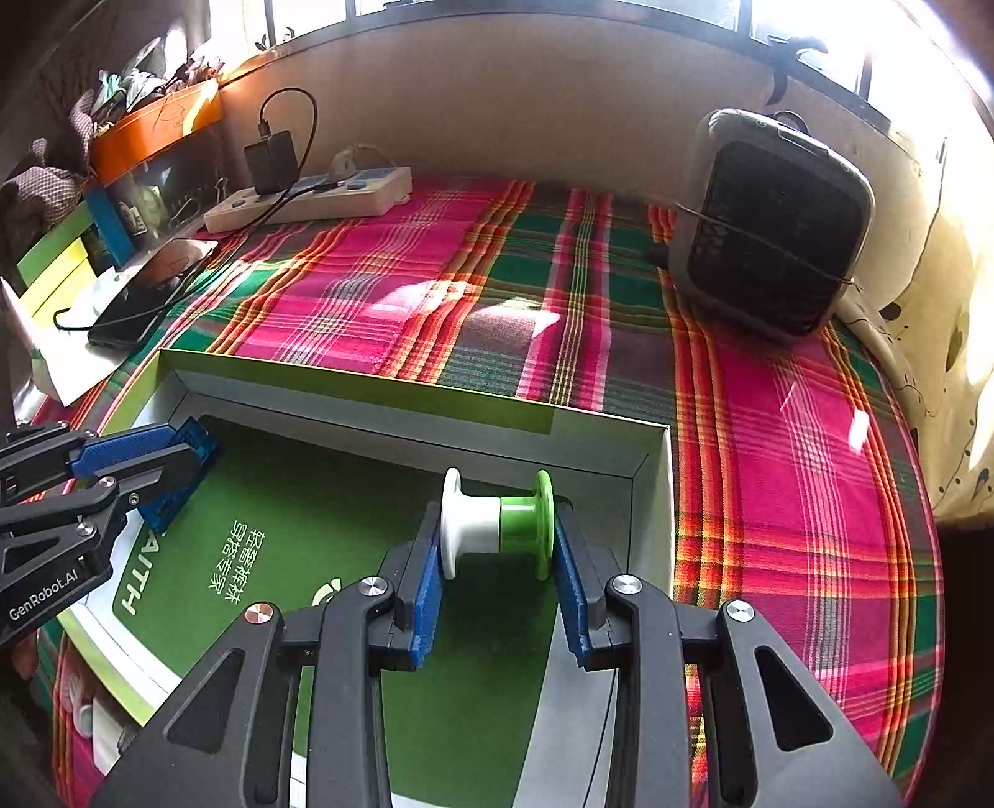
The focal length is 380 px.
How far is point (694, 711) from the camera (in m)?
0.086
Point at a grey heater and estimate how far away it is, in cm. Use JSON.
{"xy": [775, 214], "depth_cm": 14.0}
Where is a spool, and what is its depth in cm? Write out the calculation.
Location: (519, 526)
Endpoints: (441, 523), (553, 523)
Size in pixels = 553 - 441 = 112 px
Physical size ~ 3.0 cm
Distance = focal length * physical size / size in pixels = 380 * 3.0 / 112 = 10.2 cm
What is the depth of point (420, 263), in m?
0.235
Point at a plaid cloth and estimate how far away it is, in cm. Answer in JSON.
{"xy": [526, 290], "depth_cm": 21.7}
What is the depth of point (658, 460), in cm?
11.2
